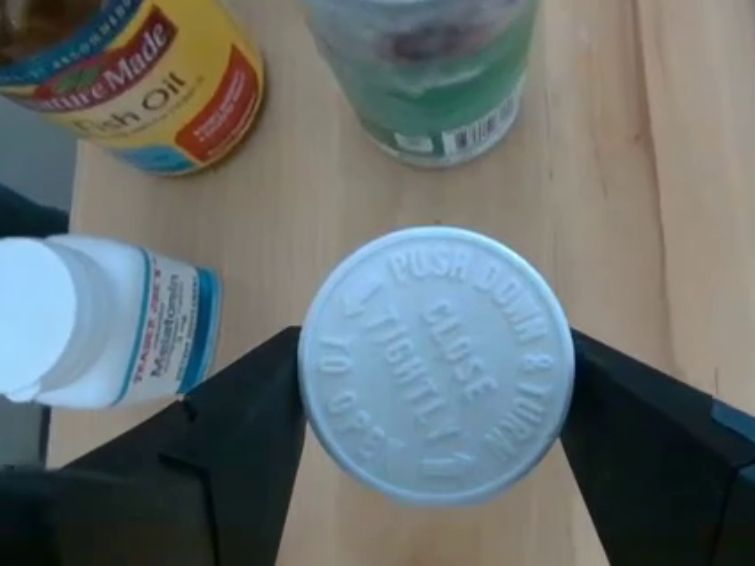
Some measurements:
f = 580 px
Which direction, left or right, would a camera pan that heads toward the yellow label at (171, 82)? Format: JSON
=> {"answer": "left"}
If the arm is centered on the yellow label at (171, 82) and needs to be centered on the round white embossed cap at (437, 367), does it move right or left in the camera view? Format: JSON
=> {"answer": "right"}
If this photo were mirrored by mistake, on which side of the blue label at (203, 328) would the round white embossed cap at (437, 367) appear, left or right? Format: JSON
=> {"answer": "left"}
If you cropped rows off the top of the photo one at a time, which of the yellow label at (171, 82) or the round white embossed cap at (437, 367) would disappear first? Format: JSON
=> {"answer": "the yellow label"}
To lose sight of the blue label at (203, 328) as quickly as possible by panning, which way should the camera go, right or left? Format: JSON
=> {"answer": "right"}
